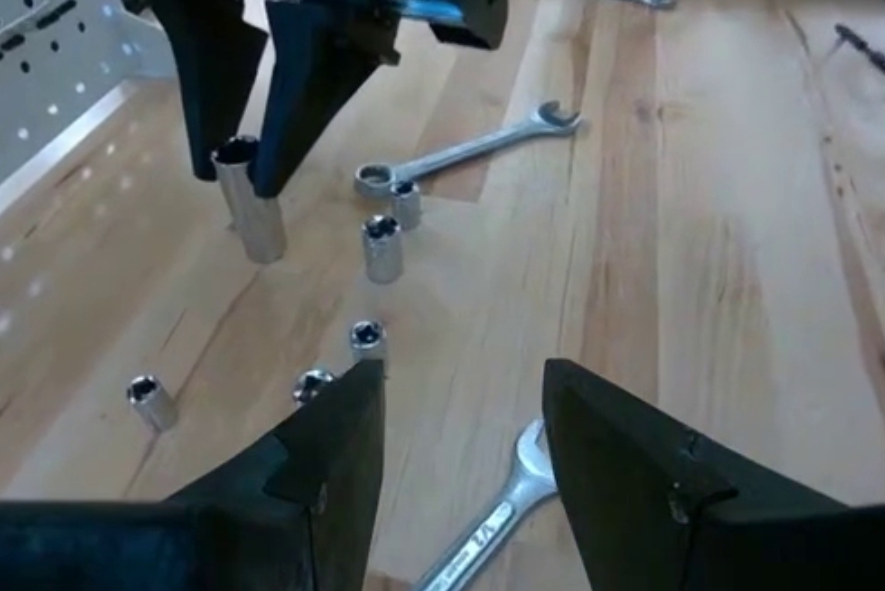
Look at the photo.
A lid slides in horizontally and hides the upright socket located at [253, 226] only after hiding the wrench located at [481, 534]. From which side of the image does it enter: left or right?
right
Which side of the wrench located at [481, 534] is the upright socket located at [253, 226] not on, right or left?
right
